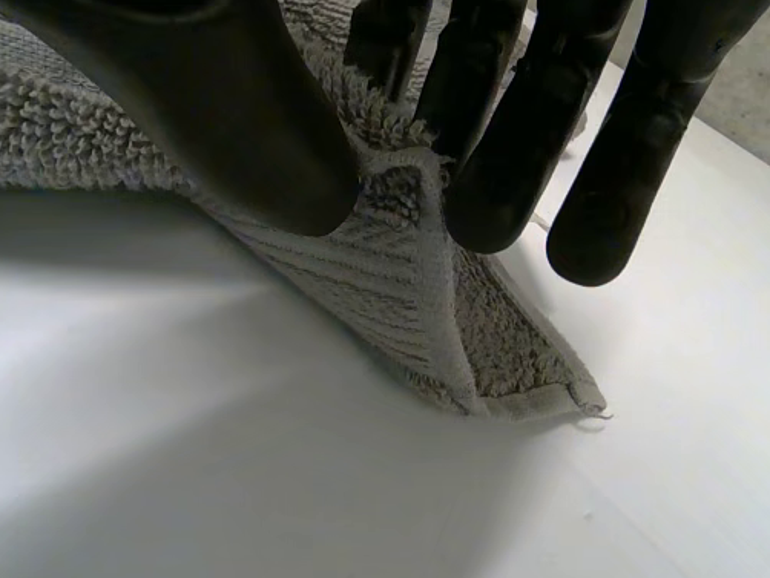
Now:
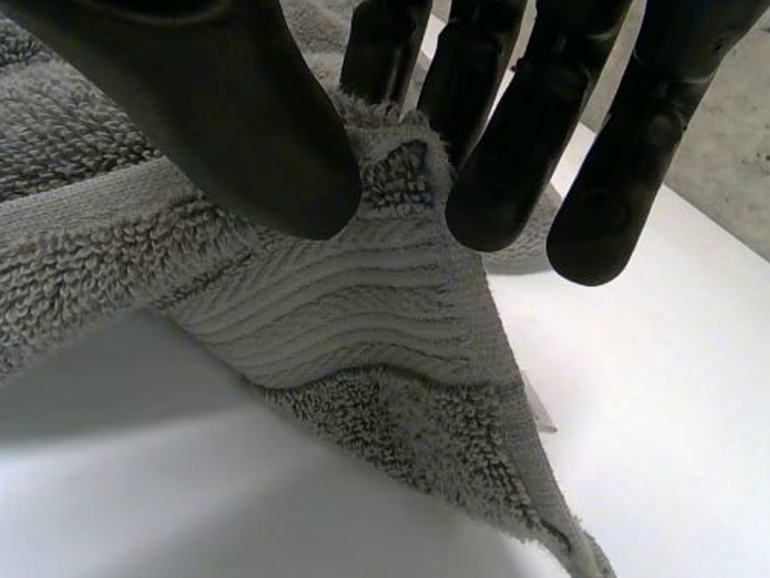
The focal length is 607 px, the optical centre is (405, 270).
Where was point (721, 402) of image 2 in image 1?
[762, 293]
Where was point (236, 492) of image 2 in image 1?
[261, 351]
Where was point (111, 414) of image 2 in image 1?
[113, 272]
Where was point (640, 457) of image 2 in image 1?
[688, 337]
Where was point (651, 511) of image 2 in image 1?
[706, 386]
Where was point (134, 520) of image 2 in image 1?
[147, 374]
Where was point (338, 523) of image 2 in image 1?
[377, 384]
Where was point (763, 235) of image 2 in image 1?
out of view
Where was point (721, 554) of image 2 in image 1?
out of view
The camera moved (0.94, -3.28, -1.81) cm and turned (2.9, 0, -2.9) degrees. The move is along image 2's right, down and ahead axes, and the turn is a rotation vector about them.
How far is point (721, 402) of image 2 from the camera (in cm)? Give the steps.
In image 1: (762, 293)
Lens distortion: small
Without the rotation = (762, 293) rotated by (-2.9, 0, 2.9) degrees = (761, 342)
Disparity in y = 342 − 402 = -60 px
Pixels from centre = 342 − 270 = 72 px
Depth = (focal length × move down − pixels from centre × move ahead) ÷ disparity = (607 × (-3.28) − 72 × (-1.81)) ÷ (-60) = (-1990.96 − (-130.32)) ÷ (-60) = -1860.64 ÷ (-60) = 31.0 cm
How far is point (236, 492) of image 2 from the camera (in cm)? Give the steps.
In image 1: (261, 351)
Lens distortion: small
Without the rotation = (261, 351) rotated by (-2.9, 0, 2.9) degrees = (255, 375)
Disparity in y = 375 − 492 = -117 px
Pixels from centre = 375 − 270 = 105 px
Depth = (focal length × move down − pixels from centre × move ahead) ÷ disparity = (607 × (-3.28) − 105 × (-1.81)) ÷ (-117) = (-1990.96 − (-190.05)) ÷ (-117) = -1800.91 ÷ (-117) = 15.4 cm
